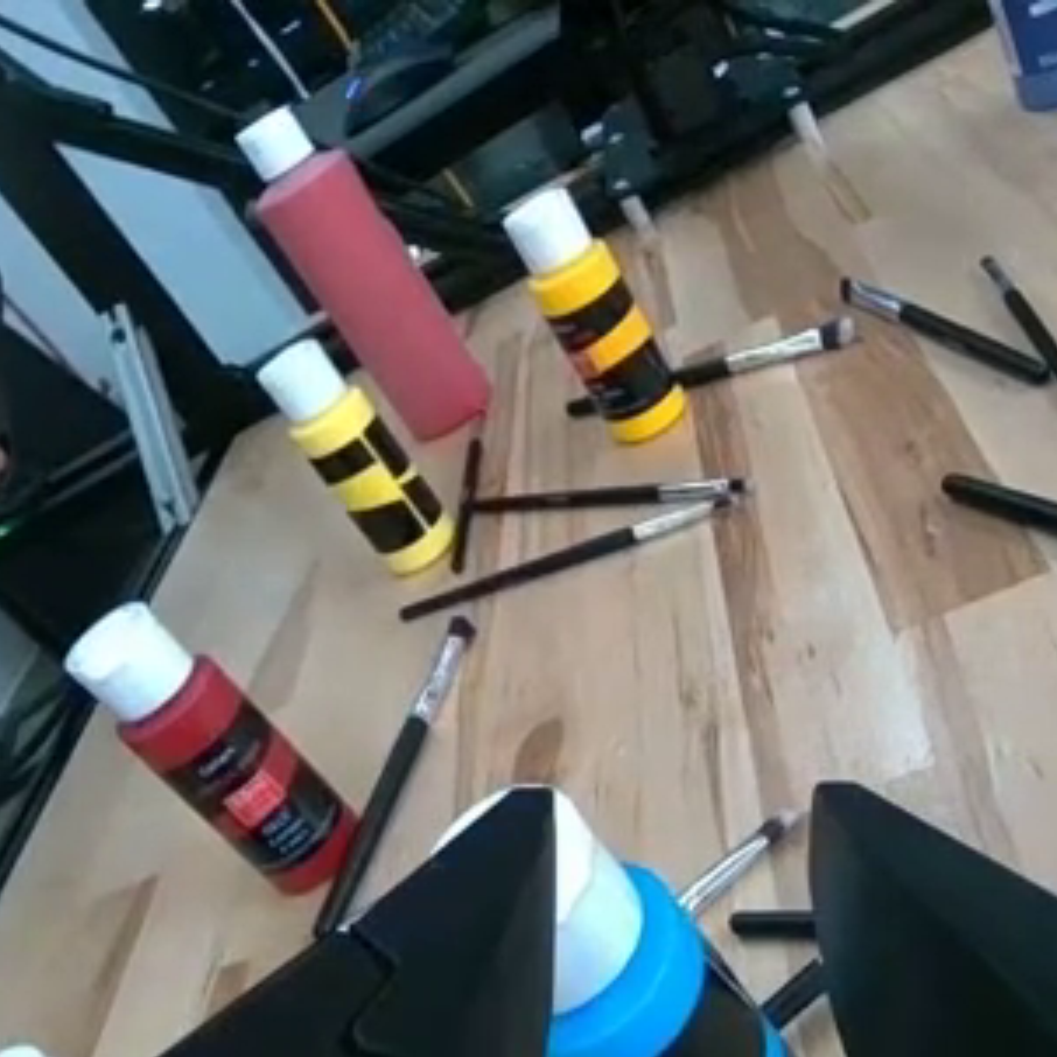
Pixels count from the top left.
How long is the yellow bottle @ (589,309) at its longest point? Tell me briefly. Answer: Best guess, 10.3 centimetres.
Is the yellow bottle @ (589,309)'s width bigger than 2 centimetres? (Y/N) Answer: Y.
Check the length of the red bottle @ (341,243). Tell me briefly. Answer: I make the red bottle @ (341,243) about 16.3 centimetres.
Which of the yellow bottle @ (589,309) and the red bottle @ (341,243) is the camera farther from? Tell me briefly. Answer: That's the red bottle.
